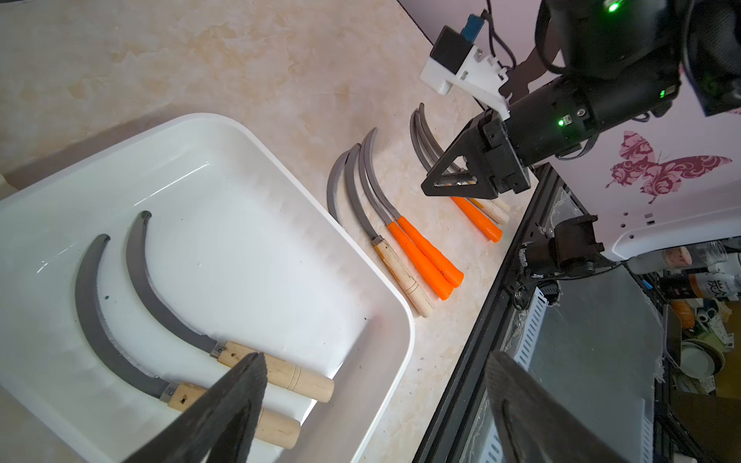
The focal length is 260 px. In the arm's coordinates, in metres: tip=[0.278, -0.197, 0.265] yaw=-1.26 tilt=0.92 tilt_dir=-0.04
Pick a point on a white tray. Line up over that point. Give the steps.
White tray: pixel (258, 269)
Spot straight below the gripper: (287, 341)
Gap right in the image ≈ -0.043 m
Gap up in the image ≈ 0.078 m
Image right, in the arm's axes = (cos(yaw), sin(yaw)) = (cos(-1.26), sin(-1.26)) = (0.306, -0.952)
Image up, in the arm's axes = (-sin(yaw), cos(yaw)) = (0.952, 0.306)
Move = gap right × image right + gap up × image up = -0.043 × (0.306, -0.952) + 0.078 × (0.952, 0.306) = (0.061, 0.065) m
New position = tip + move = (0.278, -0.197) + (0.061, 0.065) = (0.339, -0.132) m
Distance to move = √(0.061² + 0.065²) = 0.089 m
Lined up before moving (within 0.02 m)? 0.089 ≥ 0.02, so no
